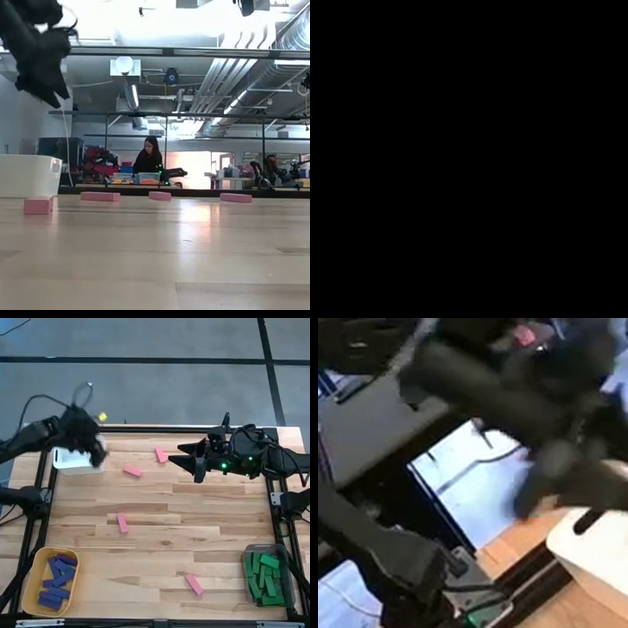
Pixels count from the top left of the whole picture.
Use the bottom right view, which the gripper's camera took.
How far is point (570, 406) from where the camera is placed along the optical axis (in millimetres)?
415

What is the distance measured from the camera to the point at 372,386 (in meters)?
1.351

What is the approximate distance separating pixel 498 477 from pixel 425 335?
2.398 meters

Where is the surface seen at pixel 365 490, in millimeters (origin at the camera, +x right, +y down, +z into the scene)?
(-186, 30, 1000)

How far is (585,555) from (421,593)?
0.174 m

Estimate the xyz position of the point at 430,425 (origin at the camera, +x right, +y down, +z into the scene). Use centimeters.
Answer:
(-7.1, -8.0, 99.1)

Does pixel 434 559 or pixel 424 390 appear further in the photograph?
pixel 434 559

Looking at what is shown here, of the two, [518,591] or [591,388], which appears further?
[518,591]

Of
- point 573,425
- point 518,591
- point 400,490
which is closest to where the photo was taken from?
point 573,425

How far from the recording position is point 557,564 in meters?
0.701

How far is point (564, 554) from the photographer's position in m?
0.608

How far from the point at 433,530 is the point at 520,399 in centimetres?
66.5

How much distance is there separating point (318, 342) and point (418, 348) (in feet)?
0.280

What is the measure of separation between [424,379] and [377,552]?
240 millimetres

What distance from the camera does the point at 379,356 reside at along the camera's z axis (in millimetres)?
426

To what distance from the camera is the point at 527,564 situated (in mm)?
730

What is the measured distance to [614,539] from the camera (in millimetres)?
657

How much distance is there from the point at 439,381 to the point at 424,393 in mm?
26

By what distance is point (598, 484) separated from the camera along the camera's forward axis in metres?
0.402

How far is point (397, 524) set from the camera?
103.0cm

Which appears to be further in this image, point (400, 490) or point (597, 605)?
point (400, 490)

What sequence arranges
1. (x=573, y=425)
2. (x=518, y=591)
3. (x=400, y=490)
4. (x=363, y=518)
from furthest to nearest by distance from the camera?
(x=400, y=490) → (x=518, y=591) → (x=363, y=518) → (x=573, y=425)

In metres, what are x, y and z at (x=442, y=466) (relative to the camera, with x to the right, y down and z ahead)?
(-0.173, -0.033, 3.240)
